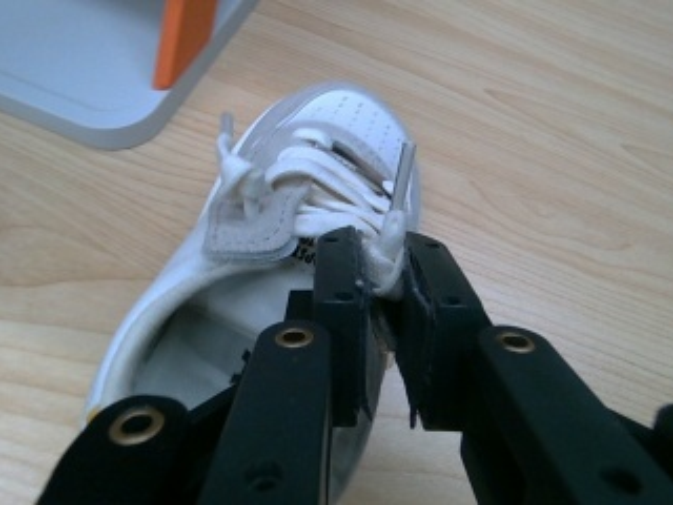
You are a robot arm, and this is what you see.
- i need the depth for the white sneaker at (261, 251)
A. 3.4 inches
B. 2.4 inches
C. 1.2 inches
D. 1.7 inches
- A. 3.4 inches
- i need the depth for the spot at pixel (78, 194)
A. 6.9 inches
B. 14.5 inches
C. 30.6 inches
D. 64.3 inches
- A. 6.9 inches
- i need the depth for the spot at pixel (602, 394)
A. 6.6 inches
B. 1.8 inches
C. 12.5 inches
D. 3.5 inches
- A. 6.6 inches
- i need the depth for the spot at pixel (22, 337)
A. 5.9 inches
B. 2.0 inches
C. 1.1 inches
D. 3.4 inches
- A. 5.9 inches
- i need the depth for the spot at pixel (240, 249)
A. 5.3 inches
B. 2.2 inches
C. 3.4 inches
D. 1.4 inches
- C. 3.4 inches
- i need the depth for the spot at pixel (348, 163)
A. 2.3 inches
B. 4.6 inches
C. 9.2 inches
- B. 4.6 inches
